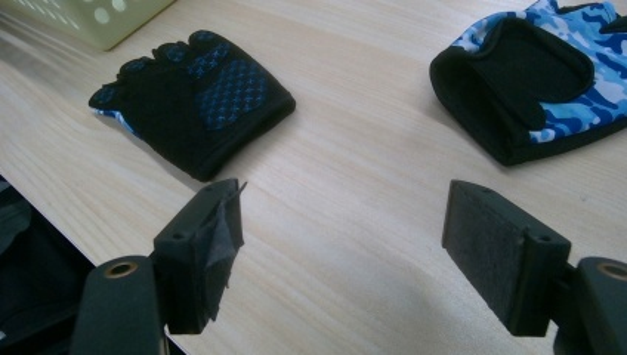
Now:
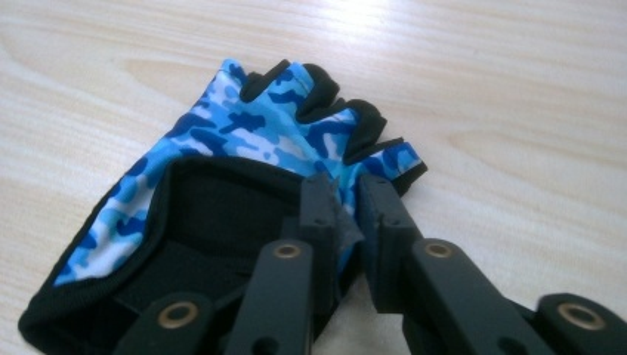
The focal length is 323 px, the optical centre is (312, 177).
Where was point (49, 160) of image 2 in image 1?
[396, 42]
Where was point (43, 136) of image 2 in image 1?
[390, 30]
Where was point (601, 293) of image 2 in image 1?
out of view
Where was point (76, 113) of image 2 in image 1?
[409, 20]
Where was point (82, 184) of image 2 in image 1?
[420, 56]
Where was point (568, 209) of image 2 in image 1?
out of view
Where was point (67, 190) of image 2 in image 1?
[411, 57]
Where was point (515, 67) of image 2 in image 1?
out of view
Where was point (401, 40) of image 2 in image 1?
out of view
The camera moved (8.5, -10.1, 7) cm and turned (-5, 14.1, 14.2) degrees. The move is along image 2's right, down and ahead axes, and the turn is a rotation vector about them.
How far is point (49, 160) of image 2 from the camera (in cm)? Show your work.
Same point in image 1: (396, 42)
Lens distortion: small
Corrected for the turn = (396, 42) rotated by (5, -14.1, -14.2) degrees = (278, 4)
Shift in x = 278 - 49 = 229 px
Pixels from centre = 278 - 312 = -34 px
Depth = (focal length * move right - pixels from centre * move ahead) / shift = (323 * 8.5 - (-34) * 7) / 229 = (2745.5 - (-238)) / 229 = 2983.5 / 229 = 13.0 cm
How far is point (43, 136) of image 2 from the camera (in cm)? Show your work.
Same point in image 1: (390, 30)
Lens distortion: small
Corrected for the turn = (390, 30) rotated by (5, -14.1, -14.2) degrees = (269, -8)
Shift in x = 269 - 43 = 226 px
Pixels from centre = 269 - 312 = -43 px
Depth = (focal length * move right - pixels from centre * move ahead) / shift = (323 * 8.5 - (-43) * 7) / 226 = (2745.5 - (-301)) / 226 = 3046.5 / 226 = 13.5 cm
